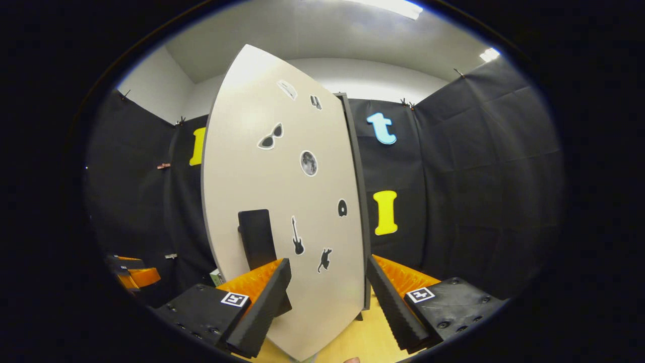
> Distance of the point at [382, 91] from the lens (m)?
1.122 meters.
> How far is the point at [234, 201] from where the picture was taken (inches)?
6.1 inches.
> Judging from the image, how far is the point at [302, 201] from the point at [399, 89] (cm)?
159.2 centimeters.
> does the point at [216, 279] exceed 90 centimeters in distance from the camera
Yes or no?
No.
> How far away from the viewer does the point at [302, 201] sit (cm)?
24.6 centimeters.
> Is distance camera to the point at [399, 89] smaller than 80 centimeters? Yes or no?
No.
